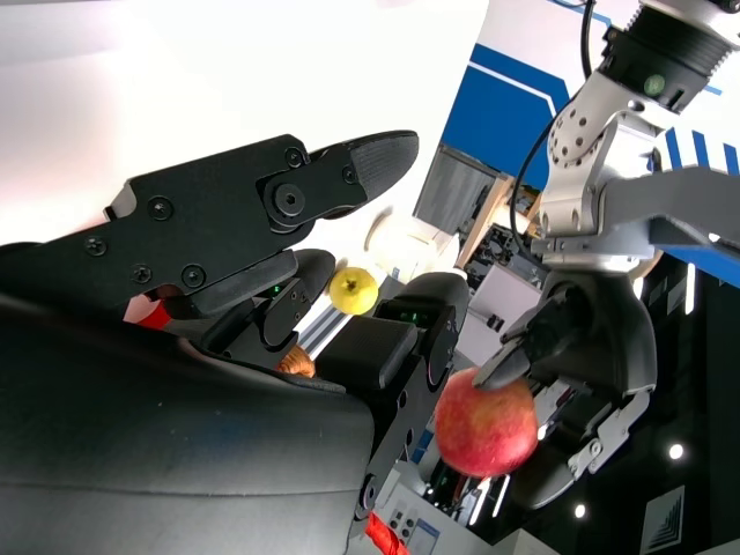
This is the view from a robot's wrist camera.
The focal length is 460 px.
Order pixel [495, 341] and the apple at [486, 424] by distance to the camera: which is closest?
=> the apple at [486, 424]
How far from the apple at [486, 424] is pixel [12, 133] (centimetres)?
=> around 26.7 centimetres
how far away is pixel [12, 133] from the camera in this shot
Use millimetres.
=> around 159 millimetres
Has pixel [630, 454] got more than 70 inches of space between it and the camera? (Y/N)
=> Y
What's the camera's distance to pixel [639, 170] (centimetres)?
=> around 29.9 centimetres
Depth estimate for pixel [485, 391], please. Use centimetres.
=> around 28.0 centimetres
